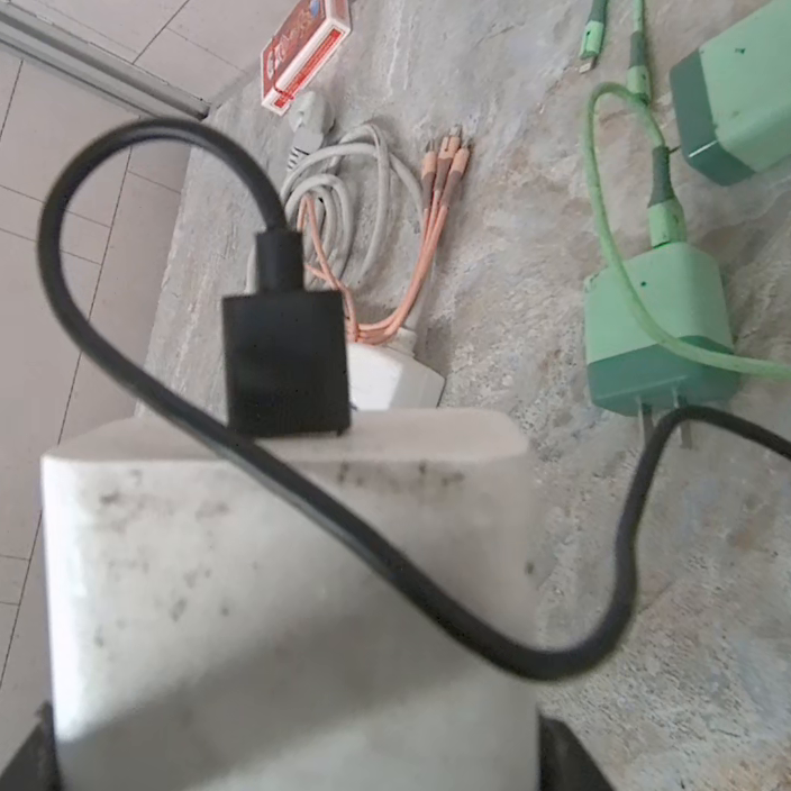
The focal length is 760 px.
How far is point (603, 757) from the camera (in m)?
0.250
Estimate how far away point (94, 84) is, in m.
0.762
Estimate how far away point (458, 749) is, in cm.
7.5
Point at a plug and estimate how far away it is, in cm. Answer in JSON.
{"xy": [283, 329], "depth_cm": 8.7}
